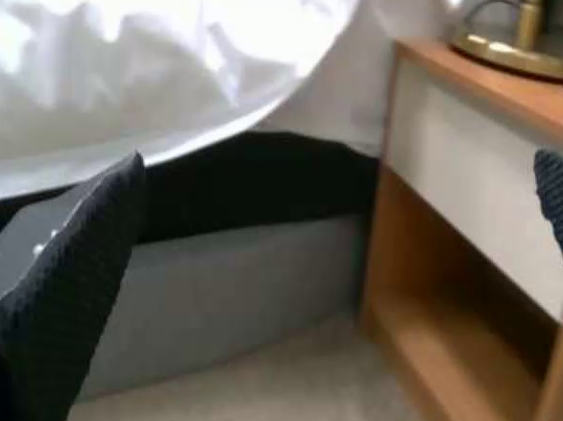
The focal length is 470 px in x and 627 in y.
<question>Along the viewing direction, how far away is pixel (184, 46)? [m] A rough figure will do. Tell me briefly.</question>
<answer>About 0.56 meters from the camera.</answer>
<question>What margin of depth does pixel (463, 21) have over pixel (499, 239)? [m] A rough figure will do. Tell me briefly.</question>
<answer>0.18 meters more distance.</answer>
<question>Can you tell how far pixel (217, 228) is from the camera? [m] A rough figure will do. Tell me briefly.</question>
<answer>Approximately 0.72 meters.</answer>
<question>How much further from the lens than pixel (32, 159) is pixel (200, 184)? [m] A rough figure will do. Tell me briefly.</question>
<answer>Pixel (200, 184) is farther by 0.13 meters.</answer>
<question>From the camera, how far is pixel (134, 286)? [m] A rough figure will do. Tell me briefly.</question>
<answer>Somewhere near 0.68 meters.</answer>
